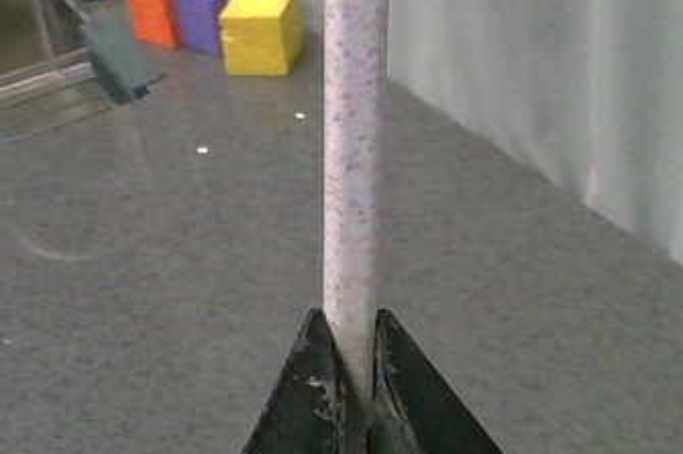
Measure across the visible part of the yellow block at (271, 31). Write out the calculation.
Physical size ≈ 7.9 cm
Edge pixels: (221, 31), (302, 31)
Size in pixels = 302 − 221 = 81 px
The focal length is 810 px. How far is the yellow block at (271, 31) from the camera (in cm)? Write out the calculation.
Distance from the camera = focal length × physical size / size in pixels = 810 × 7.9 / 81 = 79.0 cm
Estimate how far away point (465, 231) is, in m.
0.538
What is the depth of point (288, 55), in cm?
77.2
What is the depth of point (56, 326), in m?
0.517
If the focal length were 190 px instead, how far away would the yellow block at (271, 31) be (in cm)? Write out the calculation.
Distance from the camera = focal length × physical size / size in pixels = 190 × 7.9 / 81 = 18.5 cm
